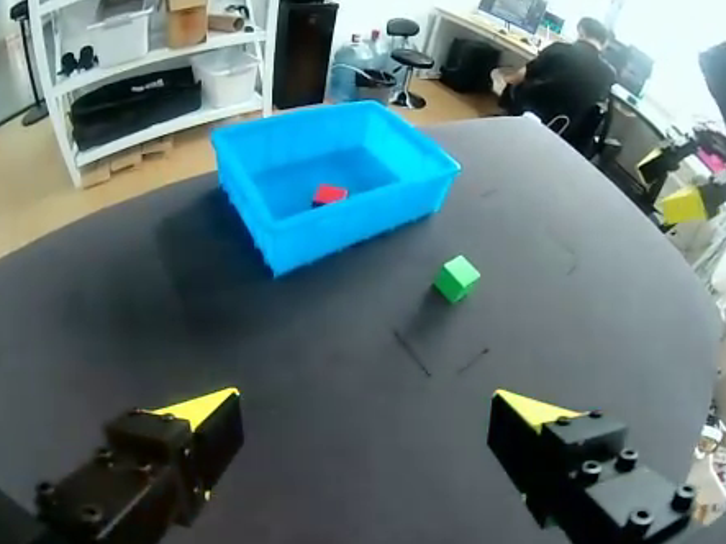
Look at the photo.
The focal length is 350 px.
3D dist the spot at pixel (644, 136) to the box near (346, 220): 271.7 cm
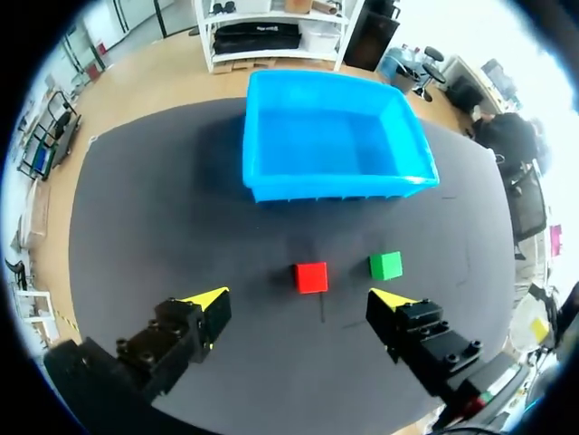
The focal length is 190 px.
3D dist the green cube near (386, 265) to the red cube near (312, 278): 8.8 cm
